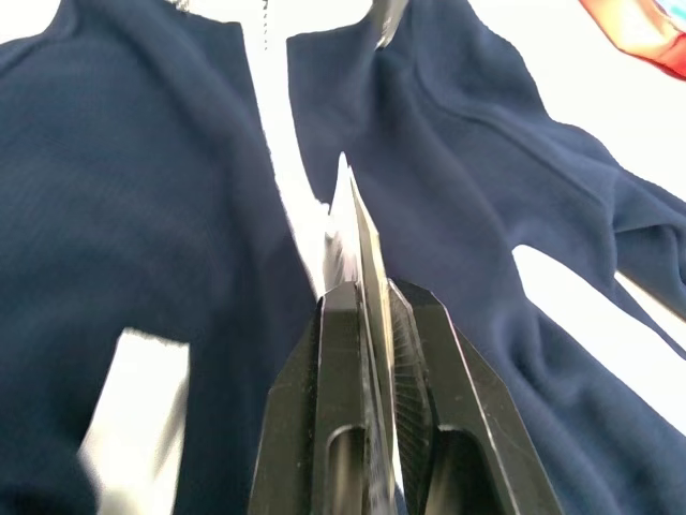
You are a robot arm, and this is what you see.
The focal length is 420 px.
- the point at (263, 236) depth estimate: 142 mm
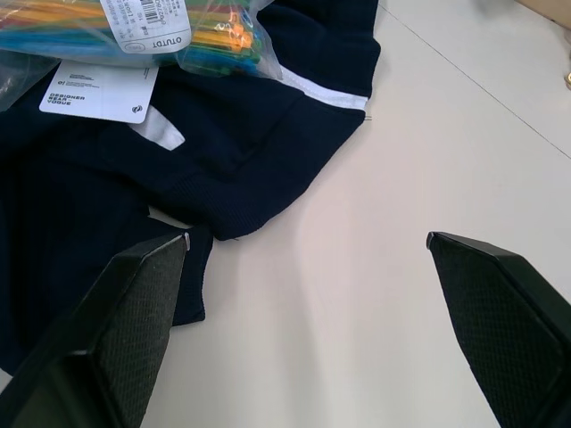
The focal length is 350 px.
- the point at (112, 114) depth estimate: 200 mm
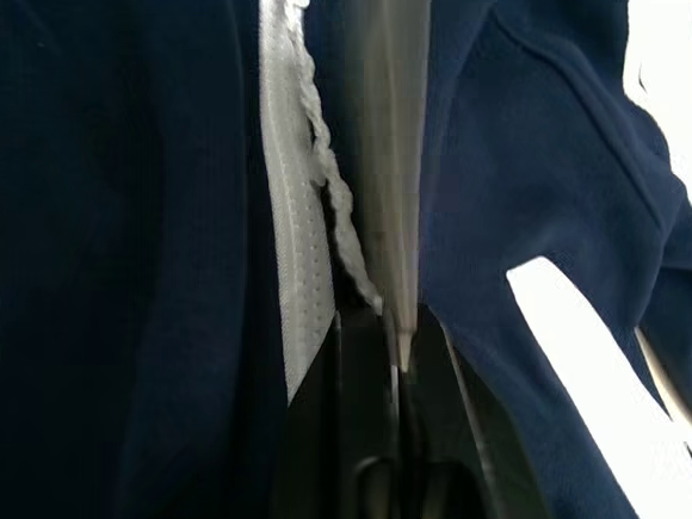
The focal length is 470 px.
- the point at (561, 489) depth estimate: 99 mm
